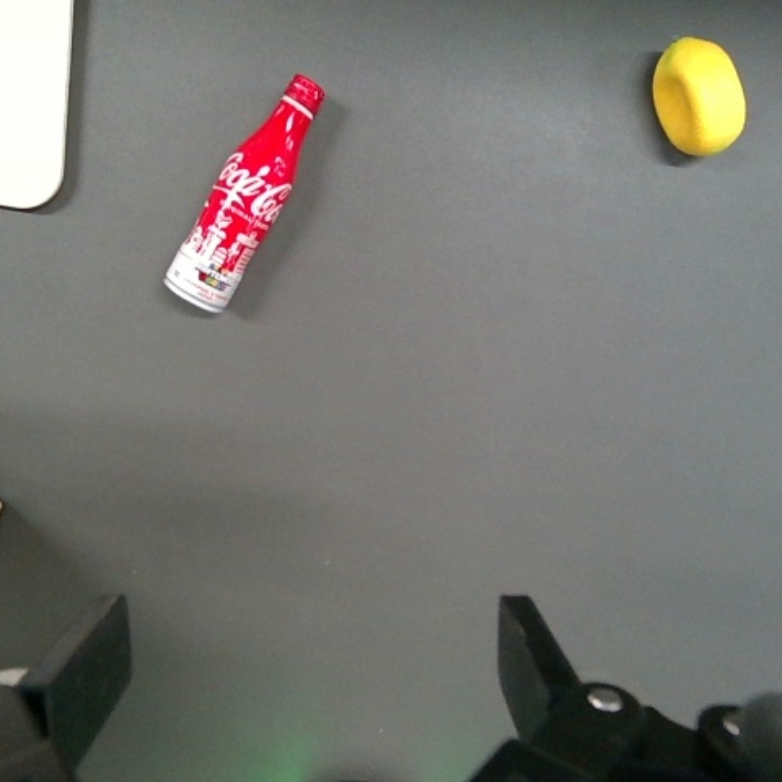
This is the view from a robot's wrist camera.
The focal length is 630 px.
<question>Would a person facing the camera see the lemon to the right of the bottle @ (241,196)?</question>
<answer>No</answer>
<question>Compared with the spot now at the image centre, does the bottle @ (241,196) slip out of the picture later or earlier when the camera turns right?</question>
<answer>Earlier</answer>
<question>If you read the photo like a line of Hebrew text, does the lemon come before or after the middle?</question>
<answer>Before</answer>
